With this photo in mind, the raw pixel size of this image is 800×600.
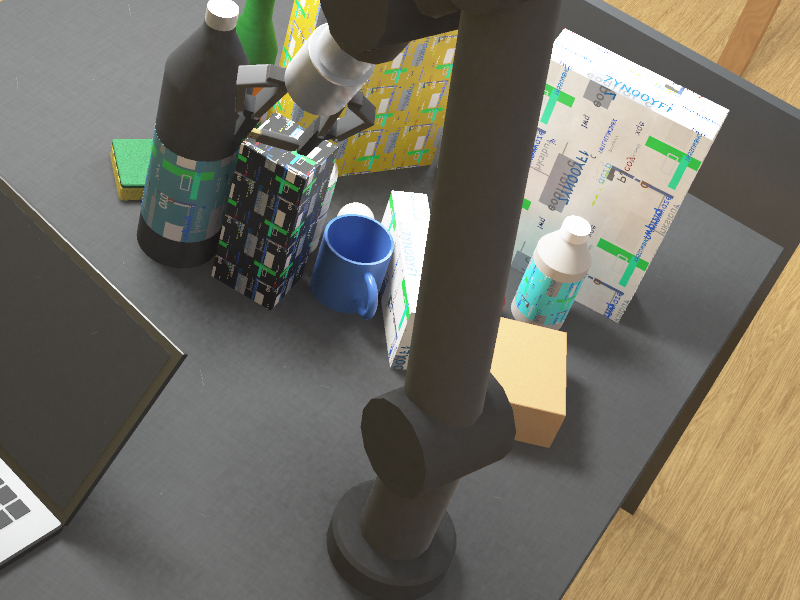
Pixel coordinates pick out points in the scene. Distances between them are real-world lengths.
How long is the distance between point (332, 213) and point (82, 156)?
0.937 ft

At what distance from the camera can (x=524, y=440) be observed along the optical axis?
1570 mm

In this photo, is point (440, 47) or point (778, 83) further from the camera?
point (778, 83)

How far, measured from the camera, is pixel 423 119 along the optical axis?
176.6 centimetres

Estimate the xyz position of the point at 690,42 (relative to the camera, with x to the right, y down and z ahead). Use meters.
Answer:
(0.647, -0.573, 3.402)

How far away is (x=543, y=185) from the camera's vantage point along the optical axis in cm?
165.7

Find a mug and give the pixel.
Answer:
(346, 276)

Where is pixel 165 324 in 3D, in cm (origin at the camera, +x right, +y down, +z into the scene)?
(-24.0, 2.5, 156.3)

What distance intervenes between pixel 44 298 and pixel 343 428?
1.084 ft

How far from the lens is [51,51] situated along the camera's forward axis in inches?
71.12

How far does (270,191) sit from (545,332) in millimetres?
331

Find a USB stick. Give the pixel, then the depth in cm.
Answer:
(274, 139), 138.9 cm

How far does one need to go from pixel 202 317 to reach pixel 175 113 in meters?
0.22

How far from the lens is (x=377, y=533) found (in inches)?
54.25

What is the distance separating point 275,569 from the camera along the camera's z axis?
1.40m

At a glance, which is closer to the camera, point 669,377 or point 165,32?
point 669,377

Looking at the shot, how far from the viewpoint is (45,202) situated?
1638mm

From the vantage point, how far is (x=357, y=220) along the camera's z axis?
1636 mm

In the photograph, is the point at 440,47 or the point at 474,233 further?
the point at 440,47
